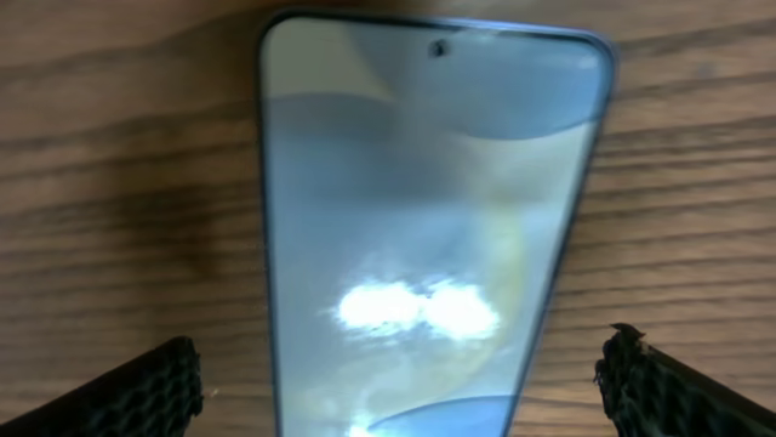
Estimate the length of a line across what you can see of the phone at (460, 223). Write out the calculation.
Real span: about 7.5 cm
Edge pixels: (266, 223), (569, 223)
Span in the image = 569 - 266 = 303 px
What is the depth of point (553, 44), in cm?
8.0
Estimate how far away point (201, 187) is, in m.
0.100
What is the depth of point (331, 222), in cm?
9.7
